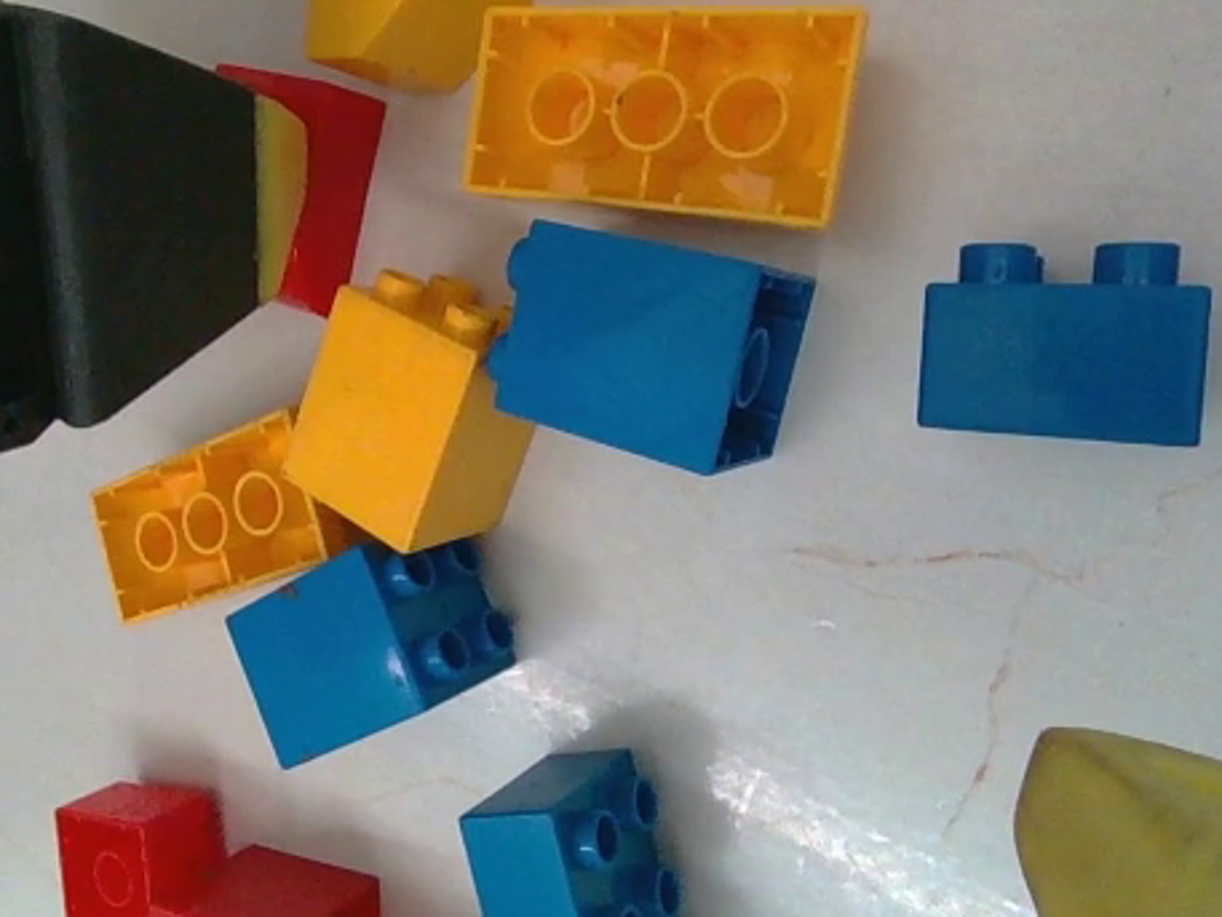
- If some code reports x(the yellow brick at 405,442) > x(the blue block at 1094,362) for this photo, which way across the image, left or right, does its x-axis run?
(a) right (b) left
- b
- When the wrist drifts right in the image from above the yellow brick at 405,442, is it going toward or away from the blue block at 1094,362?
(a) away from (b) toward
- b
